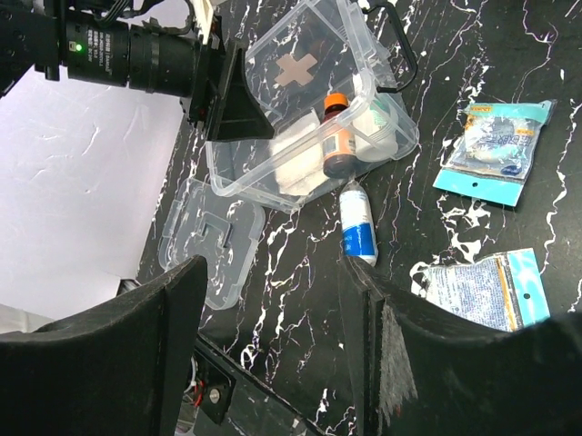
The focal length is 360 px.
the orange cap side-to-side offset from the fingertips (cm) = right by 7
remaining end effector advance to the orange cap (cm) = 31
